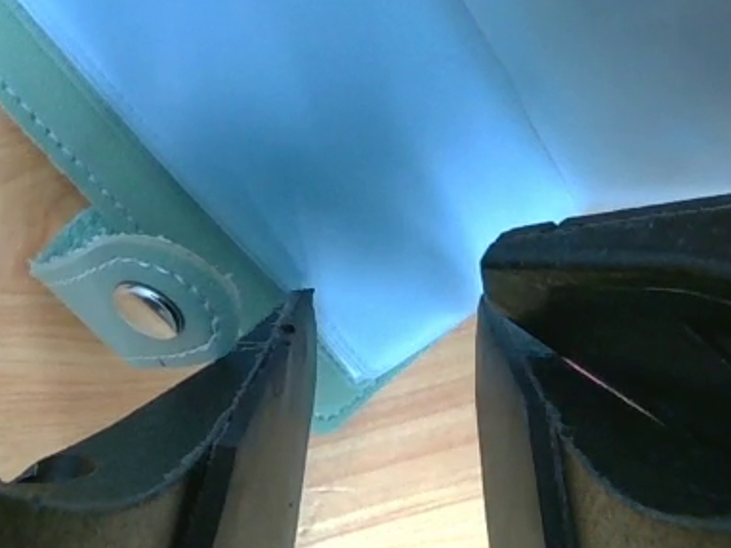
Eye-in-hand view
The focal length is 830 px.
far object the spot at (x=615, y=174) vs the spot at (x=657, y=231): the spot at (x=615, y=174)
shallower of the spot at (x=302, y=94) and the spot at (x=117, y=262): the spot at (x=117, y=262)
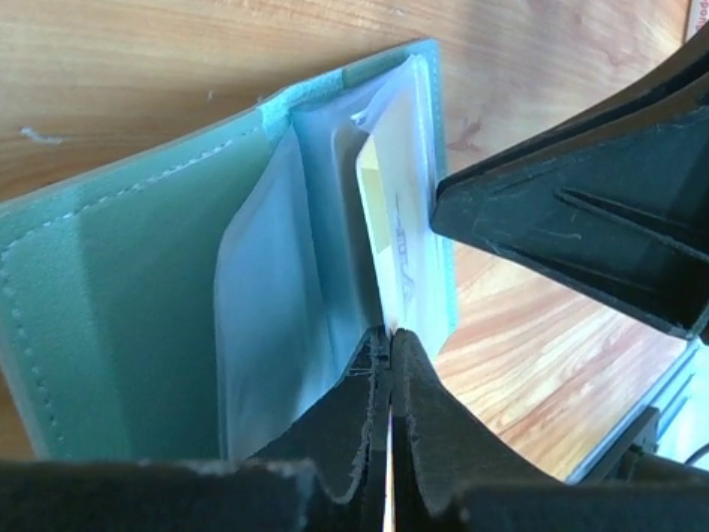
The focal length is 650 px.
far object the spot at (x=323, y=420) vs the spot at (x=585, y=120): the spot at (x=585, y=120)
shallower of the spot at (x=577, y=351) and the spot at (x=131, y=357): the spot at (x=131, y=357)
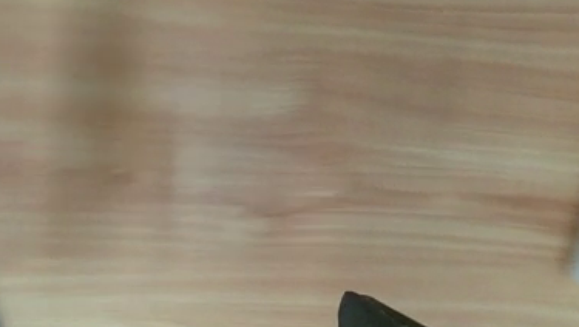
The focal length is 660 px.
far object the spot at (x=448, y=205) vs the spot at (x=27, y=207): the spot at (x=448, y=205)
shallower of the spot at (x=294, y=242) and the spot at (x=136, y=25): the spot at (x=136, y=25)
